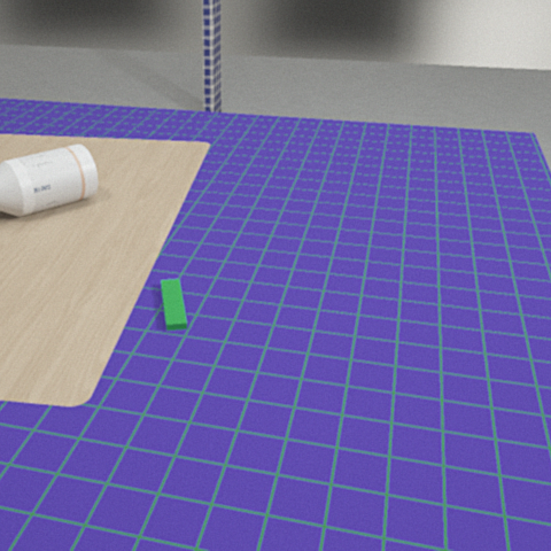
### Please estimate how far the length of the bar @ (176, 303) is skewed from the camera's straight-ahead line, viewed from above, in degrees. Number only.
13

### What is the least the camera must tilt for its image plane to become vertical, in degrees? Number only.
29

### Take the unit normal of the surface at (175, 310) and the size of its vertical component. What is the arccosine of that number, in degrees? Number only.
0

